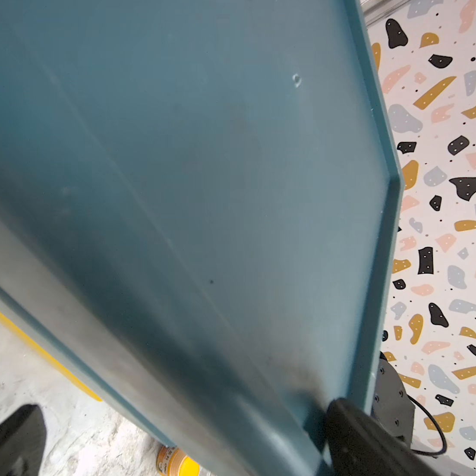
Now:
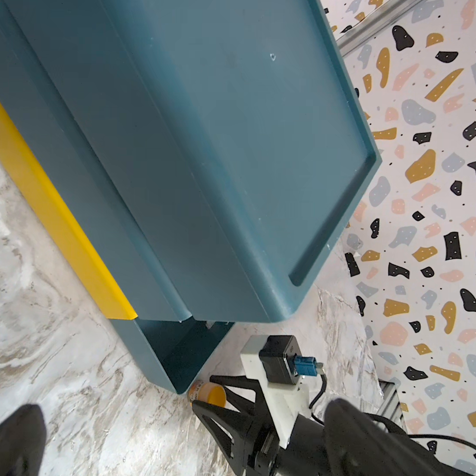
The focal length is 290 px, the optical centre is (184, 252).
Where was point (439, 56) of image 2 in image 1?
[432, 59]
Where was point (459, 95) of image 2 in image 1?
[449, 105]
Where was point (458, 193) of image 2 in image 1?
[437, 208]
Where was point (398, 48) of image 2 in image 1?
[391, 45]
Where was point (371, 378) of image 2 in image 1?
hidden
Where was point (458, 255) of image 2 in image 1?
[430, 270]
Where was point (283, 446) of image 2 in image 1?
out of view
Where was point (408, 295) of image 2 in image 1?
hidden
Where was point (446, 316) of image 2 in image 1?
[412, 328]
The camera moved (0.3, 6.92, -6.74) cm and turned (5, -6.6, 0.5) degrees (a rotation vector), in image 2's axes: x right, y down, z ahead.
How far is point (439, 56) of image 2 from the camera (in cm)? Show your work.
Match in image 1: (432, 59)
Lens distortion: small, but non-square pixels can throw off triangulation
Estimated depth ≈ 51.8 cm
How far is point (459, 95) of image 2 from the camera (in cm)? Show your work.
Match in image 1: (449, 105)
Lens distortion: small, but non-square pixels can throw off triangulation
Estimated depth ≈ 51.2 cm
